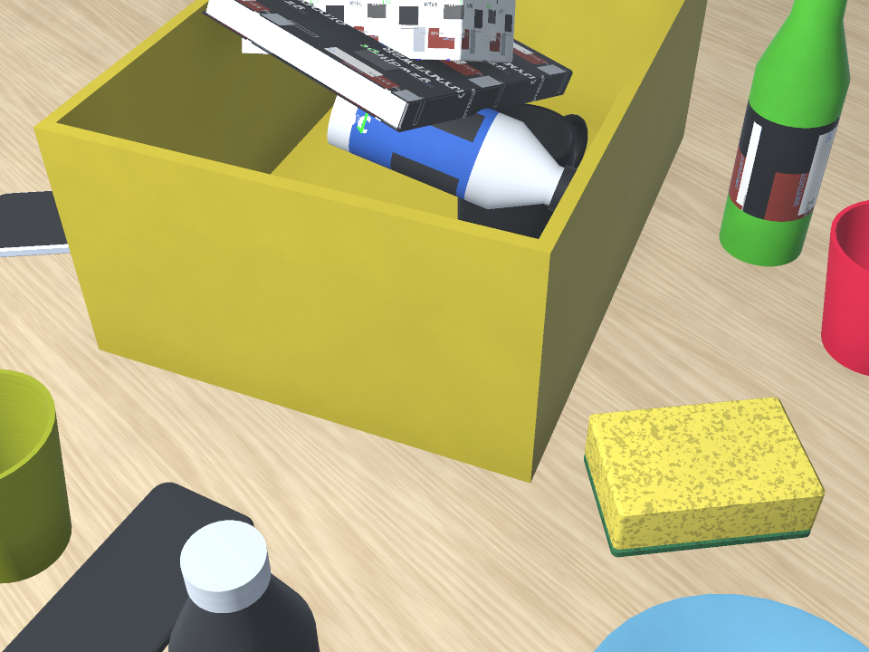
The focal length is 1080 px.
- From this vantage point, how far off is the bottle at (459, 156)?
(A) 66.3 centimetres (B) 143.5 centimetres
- (A) 66.3 centimetres
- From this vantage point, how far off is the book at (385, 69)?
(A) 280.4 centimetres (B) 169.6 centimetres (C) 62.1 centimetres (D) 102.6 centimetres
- (C) 62.1 centimetres
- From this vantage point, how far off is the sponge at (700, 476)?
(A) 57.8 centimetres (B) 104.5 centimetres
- (A) 57.8 centimetres
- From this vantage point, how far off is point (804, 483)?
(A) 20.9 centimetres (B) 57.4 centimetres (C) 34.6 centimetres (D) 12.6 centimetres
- (B) 57.4 centimetres
